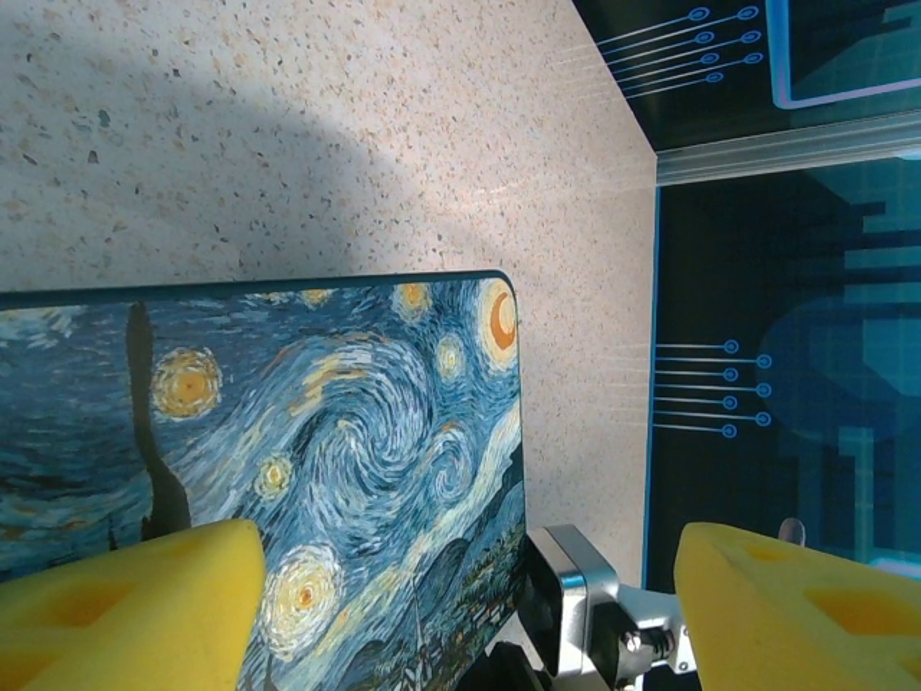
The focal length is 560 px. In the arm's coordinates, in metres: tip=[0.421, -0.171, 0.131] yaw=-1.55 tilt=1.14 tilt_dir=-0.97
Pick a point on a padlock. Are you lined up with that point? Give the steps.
Padlock: at (569, 606)
Where the gripper would land if lowered straight down: (282, 515)
Offset right in the picture ≈ 0.107 m
Offset up in the picture ≈ -0.051 m
Picture right, in the arm's axes = (cos(yaw), sin(yaw)) = (cos(-1.55), sin(-1.55)) = (0.021, -1.000)
Picture up, in the arm's axes = (-sin(yaw), cos(yaw)) = (1.000, 0.021)
Move = offset right × picture right + offset up × picture up = 0.107 × (0.021, -1.000) + (-0.051) × (1.000, 0.021) = (-0.049, -0.108) m
Target = tip + move = (0.421, -0.171) + (-0.049, -0.108) = (0.372, -0.279) m
Distance to move = √((-0.049)² + (-0.108)²) = 0.119 m
Lined up (within 0.02 m)? 0.119 ≥ 0.02, so no
